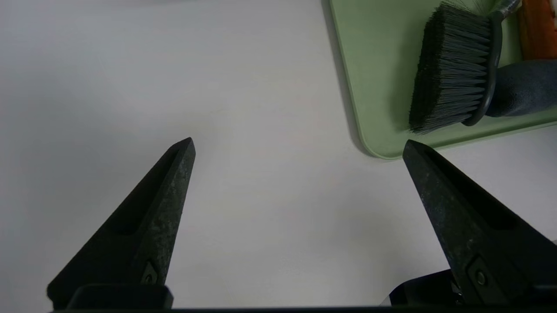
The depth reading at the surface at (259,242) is thirty-one centimetres.
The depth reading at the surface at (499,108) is thirty centimetres.
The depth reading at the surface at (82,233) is twenty-nine centimetres.
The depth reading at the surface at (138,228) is eight centimetres.
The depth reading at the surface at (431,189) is eleven centimetres.
